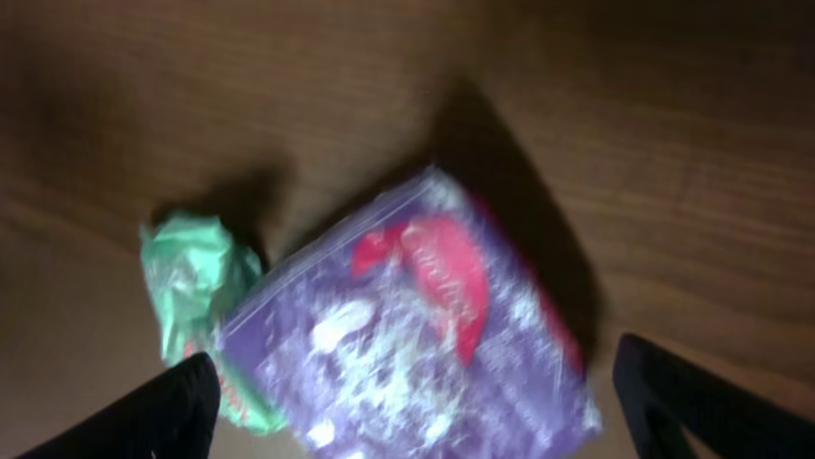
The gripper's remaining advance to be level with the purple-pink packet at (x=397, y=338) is 4.7 centimeters.
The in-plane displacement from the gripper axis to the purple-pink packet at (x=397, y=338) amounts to 0.2 centimeters left and 2.7 centimeters down.
